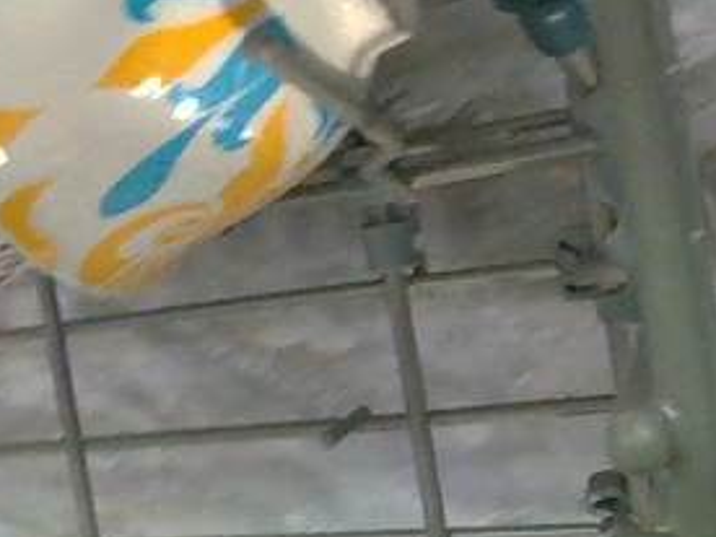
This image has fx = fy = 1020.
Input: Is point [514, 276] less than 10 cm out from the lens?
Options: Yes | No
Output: No
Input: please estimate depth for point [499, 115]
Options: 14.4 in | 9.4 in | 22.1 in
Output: 9.4 in
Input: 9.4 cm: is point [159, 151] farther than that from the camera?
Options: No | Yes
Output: Yes
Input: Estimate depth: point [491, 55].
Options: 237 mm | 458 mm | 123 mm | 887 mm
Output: 237 mm
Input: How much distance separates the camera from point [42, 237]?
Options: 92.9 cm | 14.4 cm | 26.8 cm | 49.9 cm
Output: 14.4 cm
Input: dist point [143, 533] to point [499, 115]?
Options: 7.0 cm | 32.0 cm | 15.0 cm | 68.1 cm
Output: 15.0 cm
